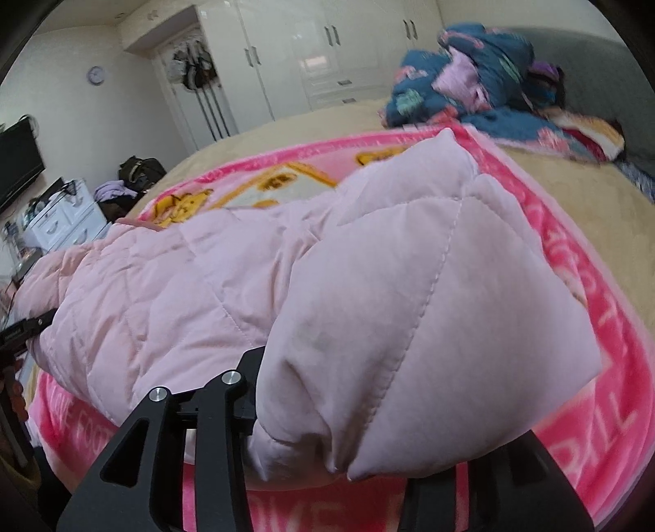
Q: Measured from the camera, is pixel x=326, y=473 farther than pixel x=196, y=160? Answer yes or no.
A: No.
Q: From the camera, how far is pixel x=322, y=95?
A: 2.107 meters.
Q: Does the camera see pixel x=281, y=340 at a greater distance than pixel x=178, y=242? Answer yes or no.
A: No.
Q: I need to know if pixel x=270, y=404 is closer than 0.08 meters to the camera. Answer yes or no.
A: Yes.
